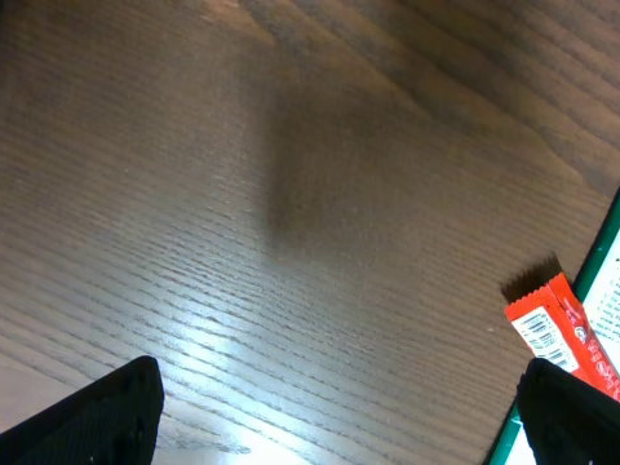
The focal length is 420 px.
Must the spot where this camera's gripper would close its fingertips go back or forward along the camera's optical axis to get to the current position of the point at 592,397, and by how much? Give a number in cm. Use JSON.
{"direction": "back", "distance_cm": 2.6}

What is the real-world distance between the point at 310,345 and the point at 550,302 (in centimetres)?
11.4

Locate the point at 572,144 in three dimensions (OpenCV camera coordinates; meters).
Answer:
(0.126, -0.043, 0.192)

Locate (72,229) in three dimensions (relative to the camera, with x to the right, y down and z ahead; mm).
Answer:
(-108, -1, 197)

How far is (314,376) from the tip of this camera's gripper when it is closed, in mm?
115

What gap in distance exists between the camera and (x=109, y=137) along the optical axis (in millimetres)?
193

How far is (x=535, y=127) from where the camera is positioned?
19.2 centimetres

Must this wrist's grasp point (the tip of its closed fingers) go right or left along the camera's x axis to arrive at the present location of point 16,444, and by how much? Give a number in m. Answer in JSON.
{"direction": "left", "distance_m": 0.047}

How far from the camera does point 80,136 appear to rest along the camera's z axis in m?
0.19

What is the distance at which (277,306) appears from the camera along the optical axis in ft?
0.66

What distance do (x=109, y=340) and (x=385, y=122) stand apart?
165mm

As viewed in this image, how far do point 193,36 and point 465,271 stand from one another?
6.52 inches

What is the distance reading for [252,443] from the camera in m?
0.21

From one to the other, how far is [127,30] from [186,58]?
2.8cm

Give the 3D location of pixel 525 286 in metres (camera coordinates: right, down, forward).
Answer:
(0.106, 0.026, 0.199)

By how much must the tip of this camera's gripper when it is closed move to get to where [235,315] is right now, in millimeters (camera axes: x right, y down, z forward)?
(-40, 6, 106)

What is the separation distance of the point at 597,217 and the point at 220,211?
18.2 centimetres

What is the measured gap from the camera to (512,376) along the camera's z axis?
20.3 cm

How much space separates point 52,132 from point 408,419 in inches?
8.44

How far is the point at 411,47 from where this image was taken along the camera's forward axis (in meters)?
0.19

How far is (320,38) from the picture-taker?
18.9 cm

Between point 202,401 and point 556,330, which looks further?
point 202,401

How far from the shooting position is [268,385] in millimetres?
204
